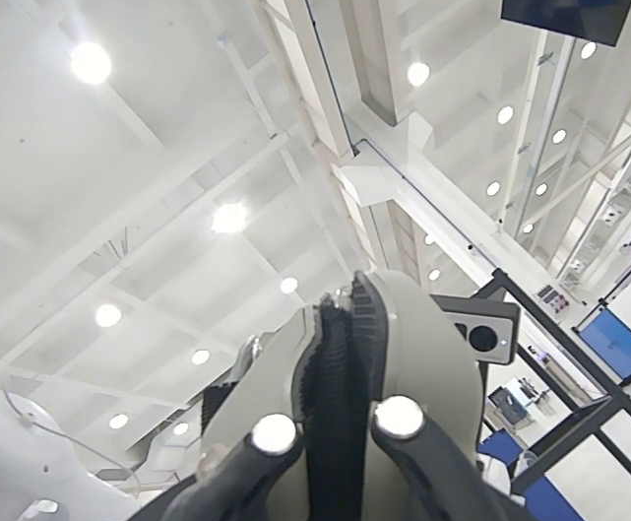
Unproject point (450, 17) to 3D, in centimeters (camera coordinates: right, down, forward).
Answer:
(130.1, -239.9, 474.5)

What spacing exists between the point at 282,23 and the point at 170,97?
1135 millimetres

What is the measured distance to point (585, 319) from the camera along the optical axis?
200.05 inches

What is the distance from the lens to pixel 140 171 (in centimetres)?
453.9

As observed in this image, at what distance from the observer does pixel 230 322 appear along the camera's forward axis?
6544mm

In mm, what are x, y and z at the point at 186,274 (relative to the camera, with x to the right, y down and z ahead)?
(-1547, 177, 5619)

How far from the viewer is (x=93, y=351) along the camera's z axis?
5529 mm

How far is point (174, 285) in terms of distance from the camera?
18.415 ft

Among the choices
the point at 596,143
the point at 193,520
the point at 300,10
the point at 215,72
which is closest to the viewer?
the point at 193,520

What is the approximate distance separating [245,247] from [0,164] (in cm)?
260.9

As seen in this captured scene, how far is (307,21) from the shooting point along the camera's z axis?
392.7cm

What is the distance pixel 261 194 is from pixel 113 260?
5.593 feet

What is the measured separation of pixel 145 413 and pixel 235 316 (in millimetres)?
1899

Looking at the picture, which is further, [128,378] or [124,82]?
[128,378]

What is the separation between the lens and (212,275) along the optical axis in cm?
586.0

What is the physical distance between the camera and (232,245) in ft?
18.790

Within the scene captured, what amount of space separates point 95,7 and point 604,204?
5776 mm

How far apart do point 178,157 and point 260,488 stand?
483.3cm

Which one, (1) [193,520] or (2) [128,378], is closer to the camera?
(1) [193,520]

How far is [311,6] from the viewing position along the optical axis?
4.305 metres

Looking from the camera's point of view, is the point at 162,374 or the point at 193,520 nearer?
the point at 193,520

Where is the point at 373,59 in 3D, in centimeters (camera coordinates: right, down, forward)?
(51.7, -189.0, 459.6)

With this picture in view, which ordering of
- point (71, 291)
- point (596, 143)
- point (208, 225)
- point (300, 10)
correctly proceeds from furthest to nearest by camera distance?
point (596, 143) > point (208, 225) > point (71, 291) > point (300, 10)
